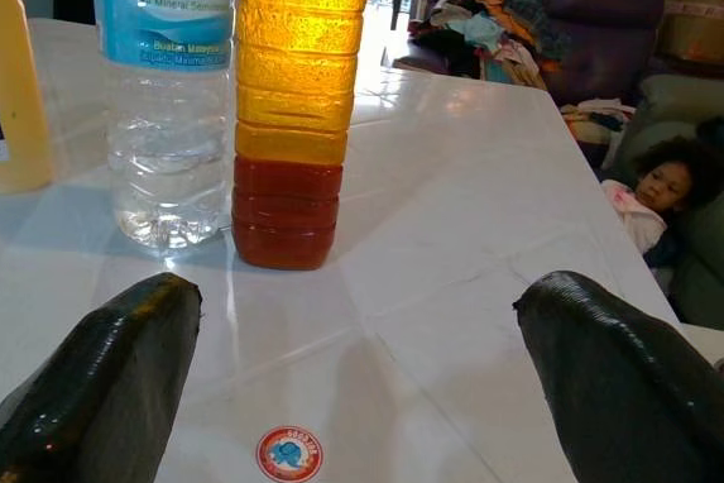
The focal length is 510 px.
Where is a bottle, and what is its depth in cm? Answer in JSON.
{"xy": [298, 30], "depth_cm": 20.9}
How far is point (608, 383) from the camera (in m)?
0.074
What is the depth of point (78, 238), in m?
0.280
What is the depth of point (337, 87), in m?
0.224
